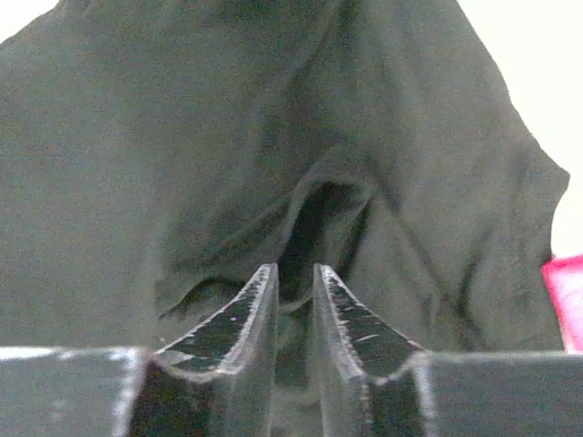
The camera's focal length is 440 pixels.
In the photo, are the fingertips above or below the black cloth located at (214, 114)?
below
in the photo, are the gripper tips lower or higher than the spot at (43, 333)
higher
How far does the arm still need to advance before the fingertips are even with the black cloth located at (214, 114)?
128 millimeters
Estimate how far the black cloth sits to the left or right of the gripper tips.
44 millimeters left
